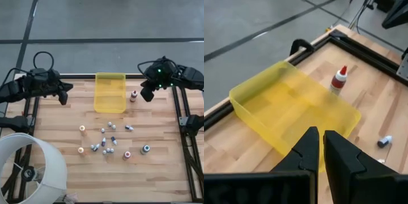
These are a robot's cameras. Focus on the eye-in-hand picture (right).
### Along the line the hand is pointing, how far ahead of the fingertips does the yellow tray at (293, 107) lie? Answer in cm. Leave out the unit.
35.4

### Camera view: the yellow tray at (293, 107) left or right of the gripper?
left

